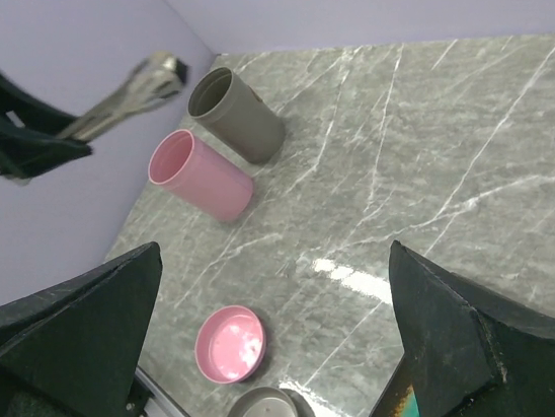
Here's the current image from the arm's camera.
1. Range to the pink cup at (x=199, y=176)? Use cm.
64.4 cm
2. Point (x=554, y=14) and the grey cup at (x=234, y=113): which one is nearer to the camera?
Point (x=554, y=14)
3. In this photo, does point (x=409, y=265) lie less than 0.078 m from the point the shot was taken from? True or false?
False
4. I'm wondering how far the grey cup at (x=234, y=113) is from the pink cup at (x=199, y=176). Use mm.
123 mm
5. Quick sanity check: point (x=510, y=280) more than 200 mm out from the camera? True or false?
True
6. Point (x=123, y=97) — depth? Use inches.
17.8 in
